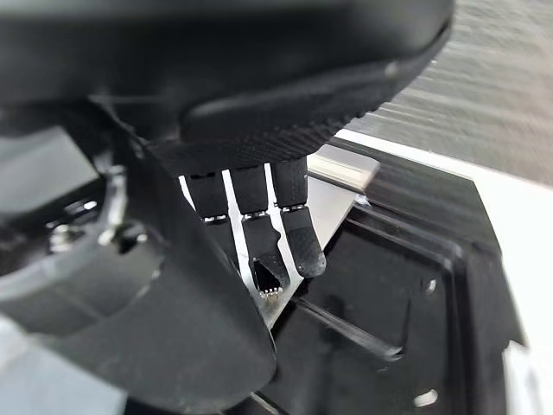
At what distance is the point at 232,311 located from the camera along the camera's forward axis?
7.0 centimetres

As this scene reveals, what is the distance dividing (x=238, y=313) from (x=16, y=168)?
0.186 ft

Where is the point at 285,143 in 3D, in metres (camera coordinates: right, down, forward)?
(0.003, -0.023, 0.083)

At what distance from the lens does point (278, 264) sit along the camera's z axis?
0.141 metres

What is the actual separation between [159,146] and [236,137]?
22 millimetres

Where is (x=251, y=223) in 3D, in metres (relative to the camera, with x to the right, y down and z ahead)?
(-0.013, 0.004, 0.141)

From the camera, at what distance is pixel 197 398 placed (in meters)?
0.072

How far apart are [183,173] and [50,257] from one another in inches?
2.14

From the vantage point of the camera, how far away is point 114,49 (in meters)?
0.043

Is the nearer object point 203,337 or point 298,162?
point 203,337

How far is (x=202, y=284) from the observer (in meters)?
0.061

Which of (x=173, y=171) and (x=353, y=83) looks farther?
(x=173, y=171)

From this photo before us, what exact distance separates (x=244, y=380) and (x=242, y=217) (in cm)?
8.1

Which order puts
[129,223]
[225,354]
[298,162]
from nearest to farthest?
1. [129,223]
2. [225,354]
3. [298,162]

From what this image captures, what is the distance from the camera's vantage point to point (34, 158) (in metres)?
0.045

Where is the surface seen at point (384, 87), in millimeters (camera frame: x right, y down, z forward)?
(26, -31, 63)

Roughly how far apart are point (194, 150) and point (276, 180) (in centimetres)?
6.2

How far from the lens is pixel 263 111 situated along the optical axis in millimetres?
62

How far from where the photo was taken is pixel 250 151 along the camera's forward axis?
85mm

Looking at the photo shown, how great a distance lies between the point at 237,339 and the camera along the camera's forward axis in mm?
73

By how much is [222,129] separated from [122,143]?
22 millimetres

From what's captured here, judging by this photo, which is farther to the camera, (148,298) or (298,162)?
(298,162)

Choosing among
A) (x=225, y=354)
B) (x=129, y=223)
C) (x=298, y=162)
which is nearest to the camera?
(x=129, y=223)
